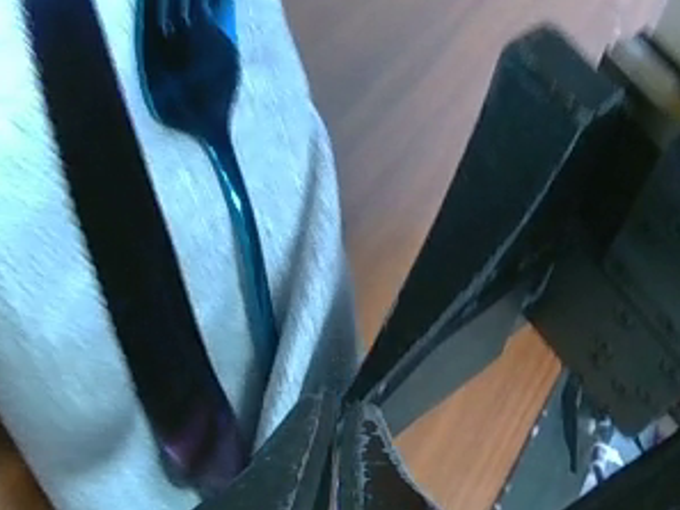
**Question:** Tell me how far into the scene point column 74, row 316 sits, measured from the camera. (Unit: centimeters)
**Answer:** 13.8 cm

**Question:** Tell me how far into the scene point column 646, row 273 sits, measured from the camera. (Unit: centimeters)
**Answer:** 16.7 cm

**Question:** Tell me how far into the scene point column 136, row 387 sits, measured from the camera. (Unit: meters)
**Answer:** 0.154 m

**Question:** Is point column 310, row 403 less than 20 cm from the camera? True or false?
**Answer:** True

